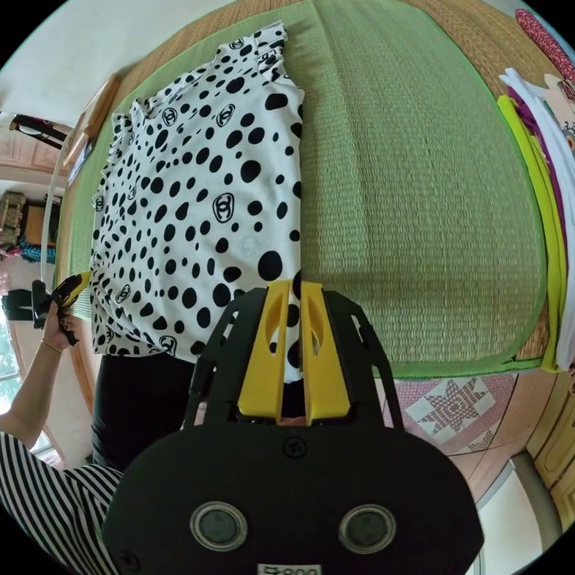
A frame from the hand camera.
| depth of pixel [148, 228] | 0.28 m |
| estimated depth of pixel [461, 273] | 0.15 m |
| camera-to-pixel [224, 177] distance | 0.23 m |
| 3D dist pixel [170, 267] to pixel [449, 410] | 1.02 m |
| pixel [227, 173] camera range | 0.22 m |
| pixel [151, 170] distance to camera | 0.28 m |
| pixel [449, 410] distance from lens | 0.58 m |
